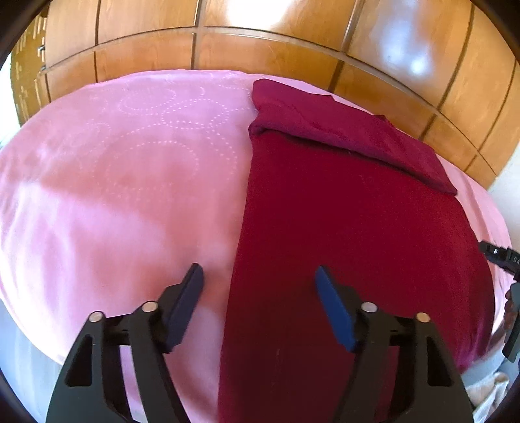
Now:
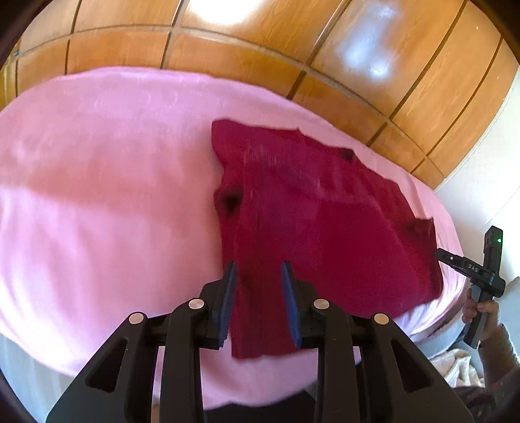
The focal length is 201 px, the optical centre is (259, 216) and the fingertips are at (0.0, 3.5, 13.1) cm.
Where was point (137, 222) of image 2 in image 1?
[131, 216]
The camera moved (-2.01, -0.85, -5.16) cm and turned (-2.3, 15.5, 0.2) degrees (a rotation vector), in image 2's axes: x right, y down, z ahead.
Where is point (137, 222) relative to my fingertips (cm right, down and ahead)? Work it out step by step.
Match in image 1: (131, 216)
Lens distortion: significant, but it mostly cancels in the depth
With the camera's turn undone = (131, 216) rotated by (2.3, -15.5, -0.2) degrees = (36, 207)
Shift in x = 36 − 137 = -101 px
Pixels from centre = 36 − 259 = -223 px
Depth = (focal length × move right − pixels from centre × move ahead) ÷ shift = (201 × (-2.01) − (-223) × (-5.16)) ÷ (-101) = (-404.01 − 1150.68) ÷ (-101) = -1554.69 ÷ (-101) = 15.4 cm
Right of the camera ≈ -10.8 cm
Down from the camera ≈ 0.6 cm
Offset = (right, down, depth) − fingertips = (-10.8, 0.6, 15.4) − (0.0, 3.5, 13.1) = (-10.8, -2.9, 2.3) cm
Would closing now pinch that exact spot? no
